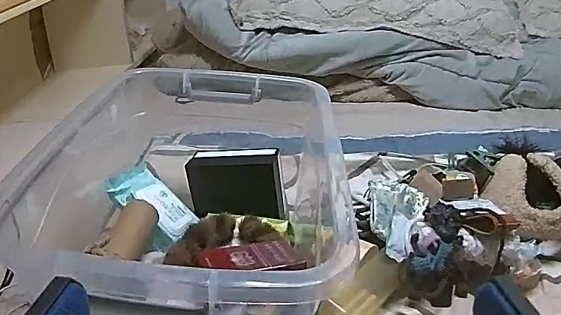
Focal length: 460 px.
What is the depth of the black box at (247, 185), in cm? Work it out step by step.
Actual size ~ 11.9 cm
Edge pixels: (189, 189), (281, 184)
Size in pixels = sqrt((281 - 189)**2 + (189 - 184)**2) = 92 px
Distance = focal length * actual size / size in pixels = 460 * 11.9 / 92 = 59.5 cm
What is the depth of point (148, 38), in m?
1.33
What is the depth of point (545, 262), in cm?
50.2
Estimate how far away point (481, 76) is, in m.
0.94
